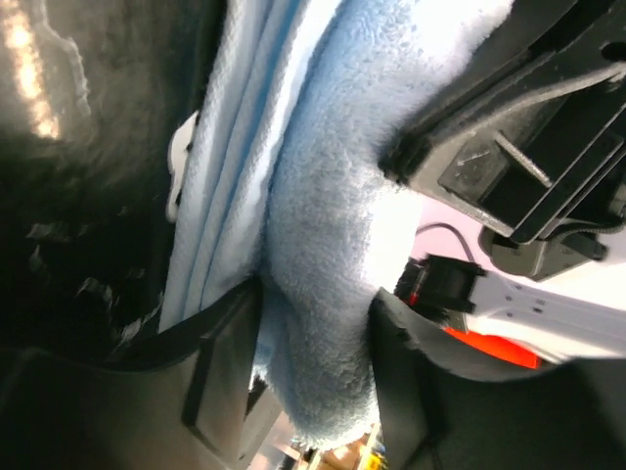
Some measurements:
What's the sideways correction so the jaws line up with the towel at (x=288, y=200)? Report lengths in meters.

Best guess: 0.006 m left.

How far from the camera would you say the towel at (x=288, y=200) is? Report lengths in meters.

Around 0.109 m.

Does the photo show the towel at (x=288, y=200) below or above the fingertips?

The towel at (x=288, y=200) appears above the fingertips in the photo.

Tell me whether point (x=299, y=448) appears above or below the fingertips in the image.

Point (x=299, y=448) appears below the fingertips in the image.

